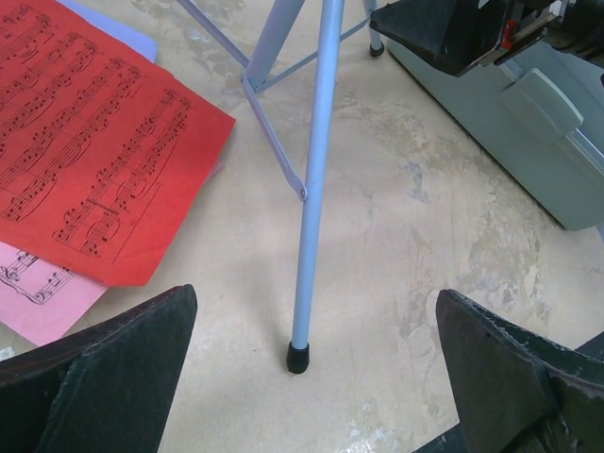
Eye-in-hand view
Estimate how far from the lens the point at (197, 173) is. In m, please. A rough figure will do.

0.36m

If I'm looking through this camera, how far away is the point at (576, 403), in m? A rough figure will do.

0.06m

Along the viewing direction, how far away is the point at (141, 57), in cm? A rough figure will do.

38cm

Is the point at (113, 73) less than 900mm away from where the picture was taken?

yes

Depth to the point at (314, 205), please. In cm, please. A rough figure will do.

29cm

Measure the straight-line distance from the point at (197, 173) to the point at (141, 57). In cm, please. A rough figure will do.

12cm

